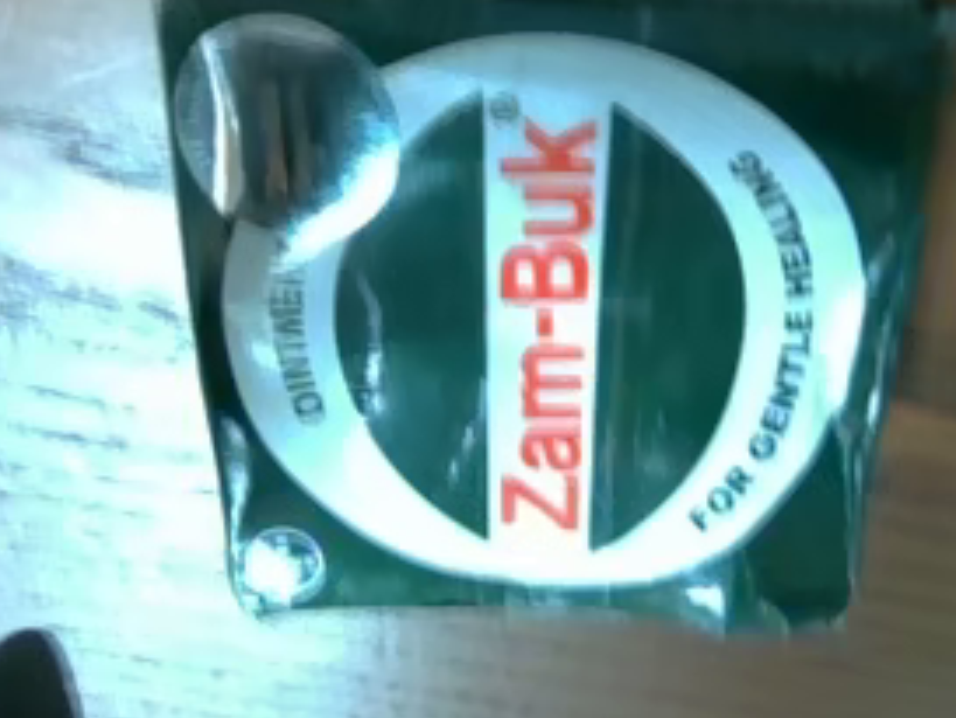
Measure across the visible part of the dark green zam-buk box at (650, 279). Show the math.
Actual size ≈ 6.1 cm
Edges: (186, 266), (910, 287)
Size in pixels = √((910 − 186)² + (287 − 266)²) = 724 px
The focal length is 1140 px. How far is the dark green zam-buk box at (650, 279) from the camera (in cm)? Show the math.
Distance from the camera = focal length × actual size / size in pixels = 1140 × 6.1 / 724 = 9.6 cm
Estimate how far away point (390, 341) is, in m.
0.10
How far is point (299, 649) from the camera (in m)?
0.15
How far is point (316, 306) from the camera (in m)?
0.10
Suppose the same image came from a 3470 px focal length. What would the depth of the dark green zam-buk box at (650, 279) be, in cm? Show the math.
Distance from the camera = focal length × actual size / size in pixels = 3470 × 6.1 / 724 = 29.2 cm
